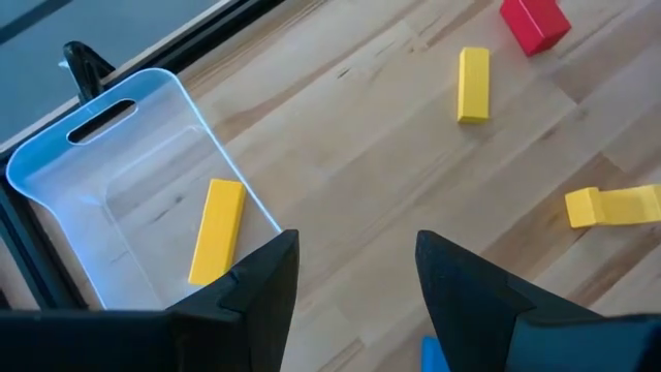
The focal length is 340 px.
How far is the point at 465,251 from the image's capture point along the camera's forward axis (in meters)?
0.089

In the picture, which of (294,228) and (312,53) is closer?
(294,228)

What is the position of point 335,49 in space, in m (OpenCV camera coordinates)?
(0.002, -0.143, 0.341)

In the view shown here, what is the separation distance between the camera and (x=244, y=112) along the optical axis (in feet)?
1.077

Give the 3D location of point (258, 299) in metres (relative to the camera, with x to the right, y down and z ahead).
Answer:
(-0.014, 0.021, 0.063)

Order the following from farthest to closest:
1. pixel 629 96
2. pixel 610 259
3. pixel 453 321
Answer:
pixel 629 96
pixel 610 259
pixel 453 321

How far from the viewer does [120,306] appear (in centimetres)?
29.1

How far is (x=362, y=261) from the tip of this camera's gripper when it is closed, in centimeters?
19.0

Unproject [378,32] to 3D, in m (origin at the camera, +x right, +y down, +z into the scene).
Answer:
(0.047, -0.162, 0.344)

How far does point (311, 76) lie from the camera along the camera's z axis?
0.335 m

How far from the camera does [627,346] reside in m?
0.041

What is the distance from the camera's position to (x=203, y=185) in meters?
0.313

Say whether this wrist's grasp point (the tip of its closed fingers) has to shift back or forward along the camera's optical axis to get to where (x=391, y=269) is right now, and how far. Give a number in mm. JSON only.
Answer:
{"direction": "forward", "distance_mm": 182}

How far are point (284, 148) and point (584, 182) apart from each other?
27.8 cm

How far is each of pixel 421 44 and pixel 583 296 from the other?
274mm

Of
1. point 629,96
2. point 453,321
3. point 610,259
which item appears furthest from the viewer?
point 629,96

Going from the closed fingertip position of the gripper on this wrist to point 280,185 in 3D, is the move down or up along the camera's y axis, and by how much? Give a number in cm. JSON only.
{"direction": "up", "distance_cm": 2.3}

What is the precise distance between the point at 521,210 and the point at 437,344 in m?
0.140

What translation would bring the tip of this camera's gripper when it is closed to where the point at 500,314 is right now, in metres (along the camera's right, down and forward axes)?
(0.023, 0.005, -0.045)

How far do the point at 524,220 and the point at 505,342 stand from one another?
0.271 metres

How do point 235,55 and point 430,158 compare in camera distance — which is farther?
point 235,55

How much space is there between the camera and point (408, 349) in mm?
277

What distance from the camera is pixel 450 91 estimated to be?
1.073 ft

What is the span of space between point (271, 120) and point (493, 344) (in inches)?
11.48

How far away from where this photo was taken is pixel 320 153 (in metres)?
0.317
